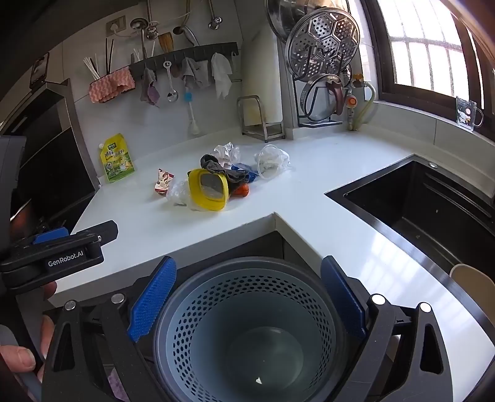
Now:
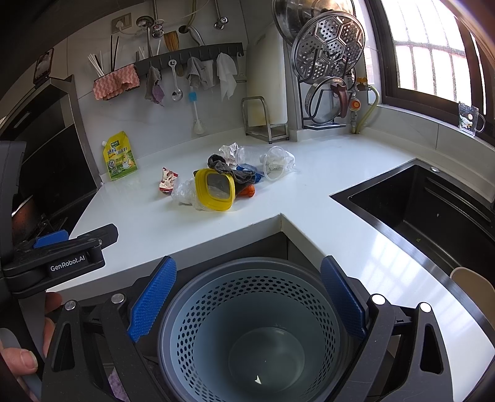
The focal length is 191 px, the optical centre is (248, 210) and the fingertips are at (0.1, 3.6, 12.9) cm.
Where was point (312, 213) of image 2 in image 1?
[307, 211]
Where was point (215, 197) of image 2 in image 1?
[209, 197]
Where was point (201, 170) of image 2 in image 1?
[194, 171]
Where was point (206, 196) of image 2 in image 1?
[200, 196]
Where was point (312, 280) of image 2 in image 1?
[308, 279]
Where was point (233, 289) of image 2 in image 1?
[229, 289]
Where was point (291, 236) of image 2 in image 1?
[285, 235]
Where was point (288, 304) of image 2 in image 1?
[285, 303]
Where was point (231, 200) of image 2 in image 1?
[225, 200]
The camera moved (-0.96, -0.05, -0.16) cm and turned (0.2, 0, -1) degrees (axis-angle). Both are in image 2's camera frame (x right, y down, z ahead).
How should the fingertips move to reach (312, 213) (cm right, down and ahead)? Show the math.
Same point in image 1: (307, 211)
Lens distortion: small
Without the rotation = (307, 211) rotated by (-0.2, 0, 1) degrees = (307, 213)
Disparity in x = 307 - 312 = -5 px, too small to triangulate
Depth: about 27.9 cm
Right of the camera: about 9.7 cm
Down from the camera: about 0.3 cm
From the fingertips = (right, down, depth) - fingertips = (9.7, 0.3, 27.9) - (0.1, 3.6, 12.9) = (9.6, -3.3, 15.0) cm
Between the fingers? no
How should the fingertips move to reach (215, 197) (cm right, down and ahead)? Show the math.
Same point in image 1: (209, 197)
Lens distortion: small
Without the rotation = (209, 197) rotated by (-0.2, 0, 1) degrees = (209, 197)
Disparity in x = 209 - 215 = -6 px, too small to triangulate
Depth: about 32.4 cm
Right of the camera: about -5.8 cm
Down from the camera: about -2.3 cm
From the fingertips = (right, down, depth) - fingertips = (-5.8, -2.3, 32.4) - (0.1, 3.6, 12.9) = (-5.9, -5.9, 19.5) cm
Between the fingers? no
